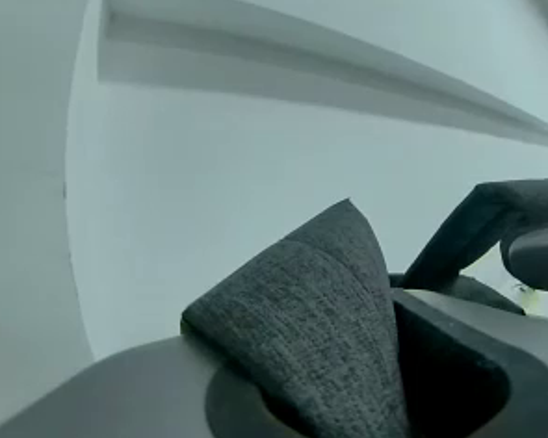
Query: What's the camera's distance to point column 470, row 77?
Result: Estimated at 85.7 centimeters.
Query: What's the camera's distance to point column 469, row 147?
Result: Estimated at 113.2 centimeters.
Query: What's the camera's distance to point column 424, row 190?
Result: Estimated at 98.8 centimeters.
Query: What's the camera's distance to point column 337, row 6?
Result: Estimated at 56.4 centimeters.
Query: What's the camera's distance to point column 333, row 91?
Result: Estimated at 76.6 centimeters.
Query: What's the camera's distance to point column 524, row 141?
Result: Estimated at 155.1 centimeters.
